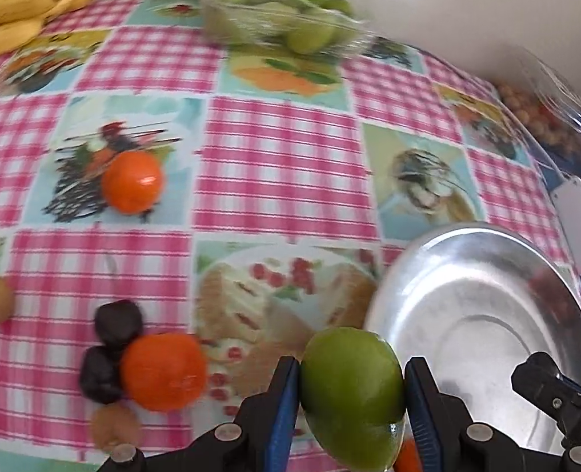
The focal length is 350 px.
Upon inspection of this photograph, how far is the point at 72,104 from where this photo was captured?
0.759ft

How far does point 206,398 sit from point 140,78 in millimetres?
251

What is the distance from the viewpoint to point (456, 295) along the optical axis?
228 mm

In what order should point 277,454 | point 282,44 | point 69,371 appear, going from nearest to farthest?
1. point 277,454
2. point 69,371
3. point 282,44

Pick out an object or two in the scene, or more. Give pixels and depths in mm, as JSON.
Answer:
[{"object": "desk", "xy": [264, 159], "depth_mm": 246}, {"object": "green mango", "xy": [352, 398], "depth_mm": 97}, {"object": "steel bowl", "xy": [464, 295], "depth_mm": 230}]

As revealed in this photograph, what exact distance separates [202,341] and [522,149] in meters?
0.419

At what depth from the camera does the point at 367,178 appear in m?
0.263

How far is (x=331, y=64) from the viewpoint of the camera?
338 mm

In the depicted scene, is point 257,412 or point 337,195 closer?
point 257,412

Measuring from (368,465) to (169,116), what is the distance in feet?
0.829

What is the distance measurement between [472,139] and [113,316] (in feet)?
1.195

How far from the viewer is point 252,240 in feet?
0.697

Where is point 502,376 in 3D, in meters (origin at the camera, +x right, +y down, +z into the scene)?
(0.152, 0.100, 0.205)

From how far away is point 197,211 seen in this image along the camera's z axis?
0.214 metres

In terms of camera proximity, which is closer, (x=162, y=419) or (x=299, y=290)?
(x=162, y=419)

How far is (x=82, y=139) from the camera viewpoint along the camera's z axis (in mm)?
219

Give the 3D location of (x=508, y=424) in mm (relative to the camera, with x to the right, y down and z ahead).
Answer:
(151, 133, 186)

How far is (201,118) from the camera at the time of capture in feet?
0.826
